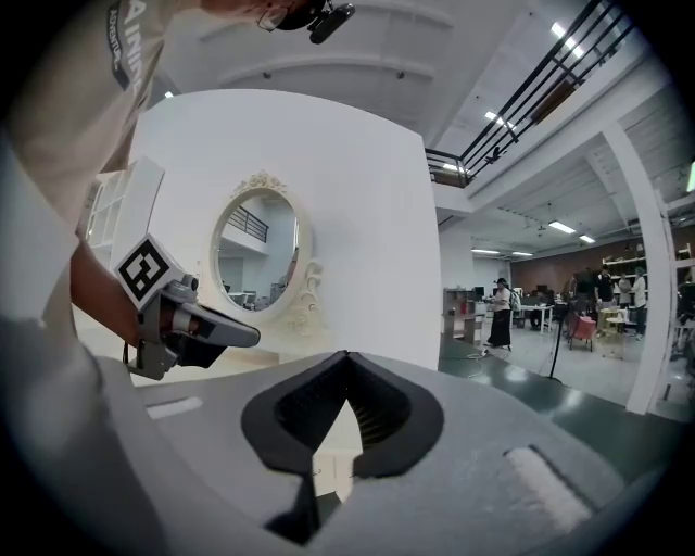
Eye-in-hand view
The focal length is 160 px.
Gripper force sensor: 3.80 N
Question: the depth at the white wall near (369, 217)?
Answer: 71 cm.

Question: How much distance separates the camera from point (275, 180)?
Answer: 65 cm.

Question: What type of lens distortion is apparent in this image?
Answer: Strong fisheye distortion with dark corners.

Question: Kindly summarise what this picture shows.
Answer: The picture shows a wide-angle view from a gripper in front of an ornate oval mirror, with a person close by on the left and a large, occupied workspace in the background.

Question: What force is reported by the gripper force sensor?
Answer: The gripper force sensor reports 3.80 N.

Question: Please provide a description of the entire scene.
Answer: A gripper occupies the foreground, and a person on the left wears a device bearing a black-and-white square marker. Behind them, an ornate cream-coloured oval mirror stands before a white wall. To the right, a spacious open room contains several people, tables and ceiling lights, with a black-railed upper level above.

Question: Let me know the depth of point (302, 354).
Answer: 50 cm.

